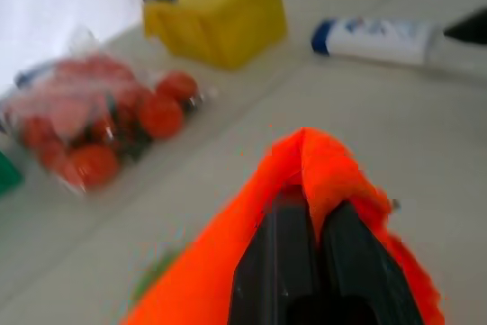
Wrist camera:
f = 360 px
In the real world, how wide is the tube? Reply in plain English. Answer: The real-world width of the tube is close to 0.040 m.
